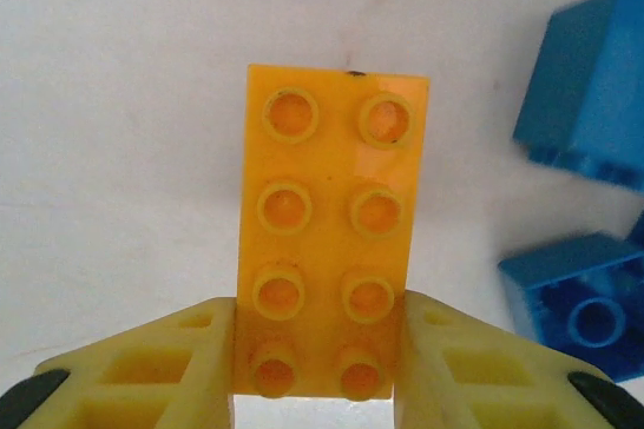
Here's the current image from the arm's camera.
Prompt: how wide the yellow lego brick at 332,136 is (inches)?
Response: Around 1.2 in

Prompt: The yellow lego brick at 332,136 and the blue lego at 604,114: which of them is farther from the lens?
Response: The blue lego

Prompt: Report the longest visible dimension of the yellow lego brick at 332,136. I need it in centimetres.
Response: Around 6.0 cm

